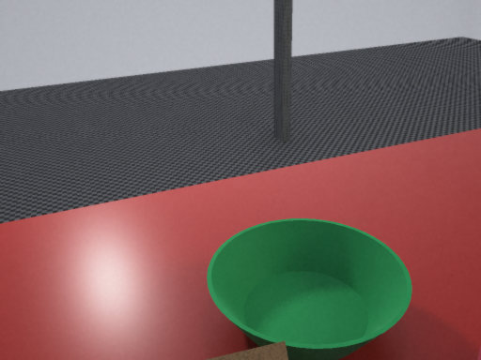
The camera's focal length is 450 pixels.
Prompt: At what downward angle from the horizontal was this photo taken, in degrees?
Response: 27

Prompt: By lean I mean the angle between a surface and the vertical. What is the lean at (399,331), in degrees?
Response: 90

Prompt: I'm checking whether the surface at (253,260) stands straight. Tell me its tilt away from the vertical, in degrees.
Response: 31

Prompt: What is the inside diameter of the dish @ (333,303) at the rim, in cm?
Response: 11.2

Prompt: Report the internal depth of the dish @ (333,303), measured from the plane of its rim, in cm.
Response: 3.0

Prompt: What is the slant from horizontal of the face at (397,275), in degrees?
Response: 60

